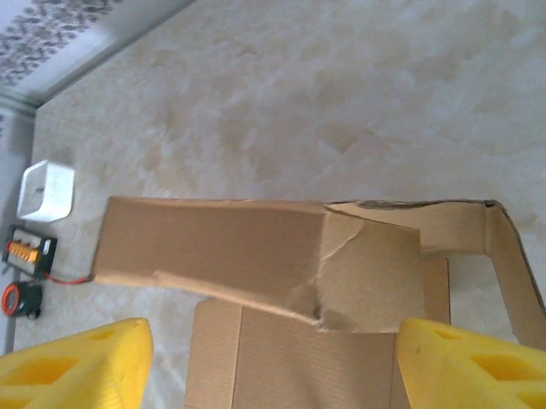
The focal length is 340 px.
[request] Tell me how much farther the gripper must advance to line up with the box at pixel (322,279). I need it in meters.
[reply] 0.037
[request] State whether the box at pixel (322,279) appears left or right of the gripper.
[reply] right
